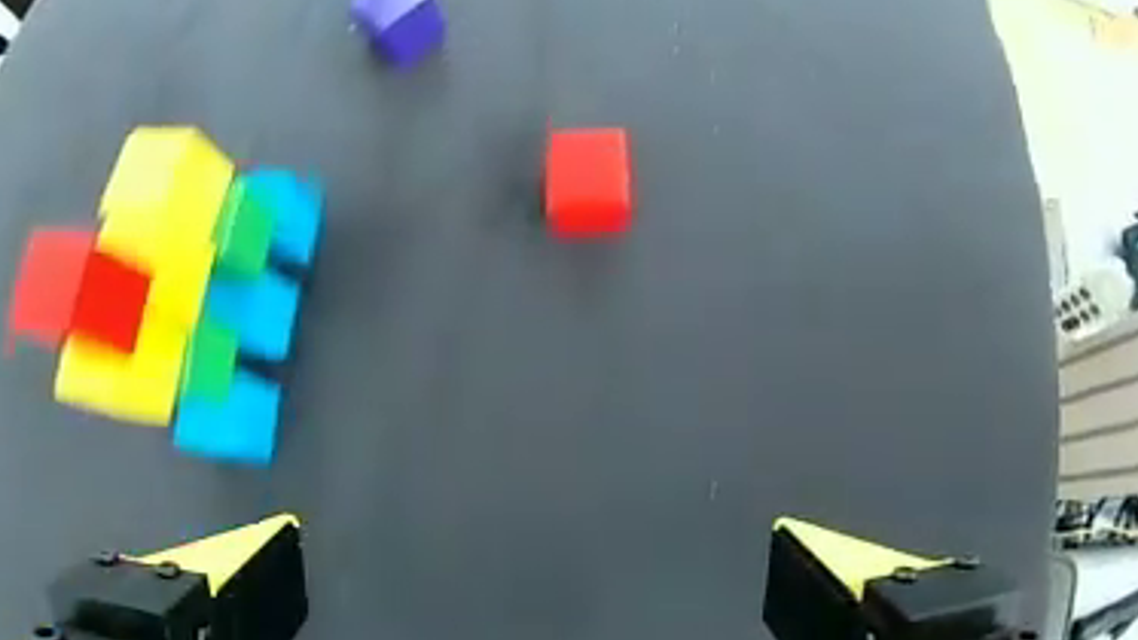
Give your best guess for how wide the red cube near (x=587, y=166) is.

0.030 m

